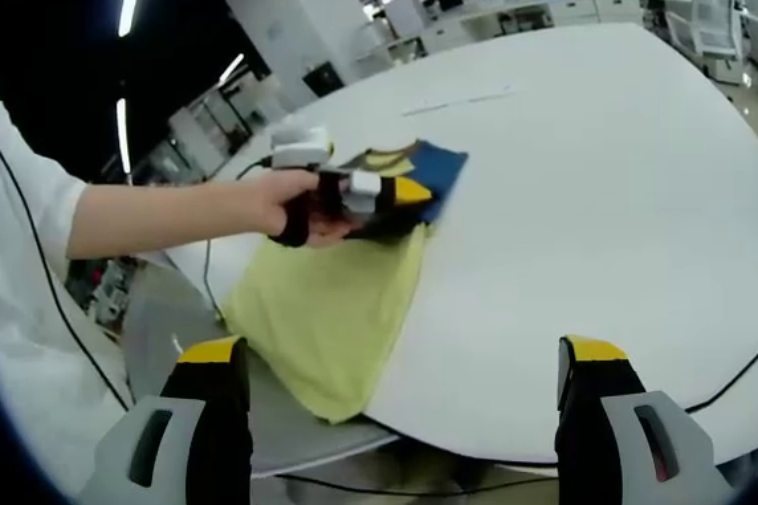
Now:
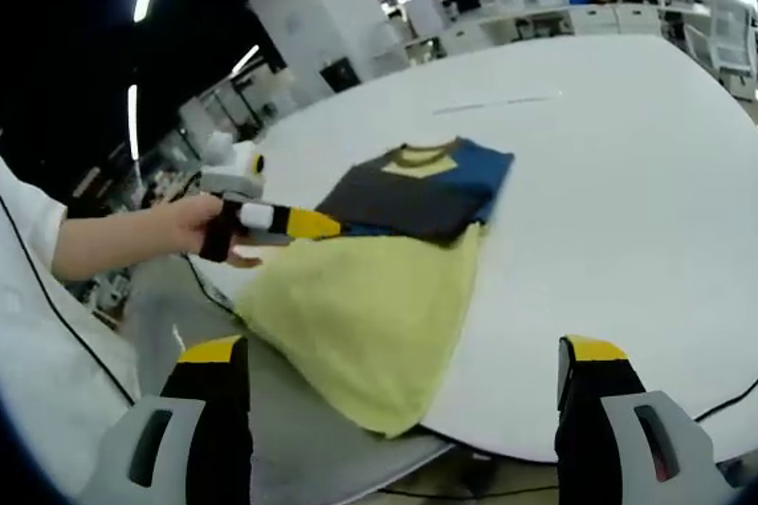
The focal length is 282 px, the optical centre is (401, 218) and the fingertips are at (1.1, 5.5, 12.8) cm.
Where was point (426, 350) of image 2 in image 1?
[369, 344]
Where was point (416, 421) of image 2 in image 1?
[359, 410]
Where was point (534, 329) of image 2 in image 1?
[487, 326]
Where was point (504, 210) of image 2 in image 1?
[453, 209]
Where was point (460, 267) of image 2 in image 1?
[404, 266]
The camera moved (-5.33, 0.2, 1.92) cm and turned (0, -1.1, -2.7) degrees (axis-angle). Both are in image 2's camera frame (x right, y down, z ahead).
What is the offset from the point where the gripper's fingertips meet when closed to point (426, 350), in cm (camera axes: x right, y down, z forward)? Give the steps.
In image 1: (369, 344)
Lens distortion: too large to triangulate
Estimated depth ≈ 23.2 cm
Right of the camera ≈ 2.2 cm
Down from the camera ≈ 11.9 cm
From the fingertips = (right, down, depth) - fingertips = (2.2, 11.9, 23.2) - (1.1, 5.5, 12.8) = (1.1, 6.4, 10.4) cm
Between the fingers? no
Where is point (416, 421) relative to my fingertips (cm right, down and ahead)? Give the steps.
In image 1: (359, 410)
Lens distortion: too large to triangulate
Estimated depth ≈ 18.3 cm
Right of the camera ≈ 1.2 cm
Down from the camera ≈ 16.4 cm
From the fingertips = (right, down, depth) - fingertips = (1.2, 16.4, 18.3) - (1.1, 5.5, 12.8) = (0.1, 10.9, 5.5) cm
Between the fingers? no
